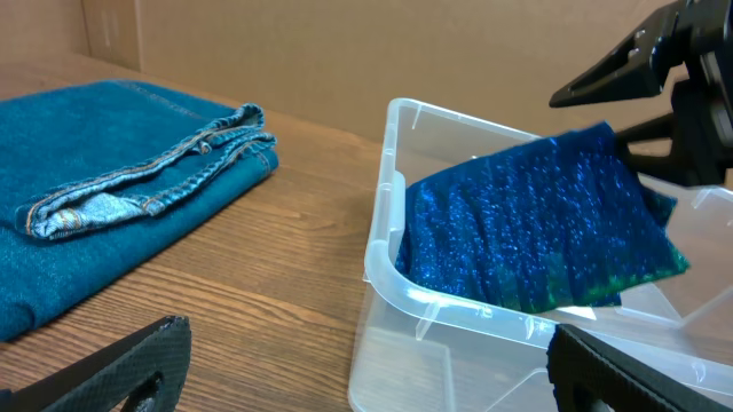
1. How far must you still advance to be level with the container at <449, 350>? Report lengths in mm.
around 59 millimeters
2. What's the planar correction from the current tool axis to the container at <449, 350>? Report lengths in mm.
40 millimeters right; 68 millimeters down
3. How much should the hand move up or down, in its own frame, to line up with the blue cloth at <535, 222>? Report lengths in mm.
55 millimeters down
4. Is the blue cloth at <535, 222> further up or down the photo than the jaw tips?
up
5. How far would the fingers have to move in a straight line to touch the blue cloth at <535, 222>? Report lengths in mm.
around 212 millimeters
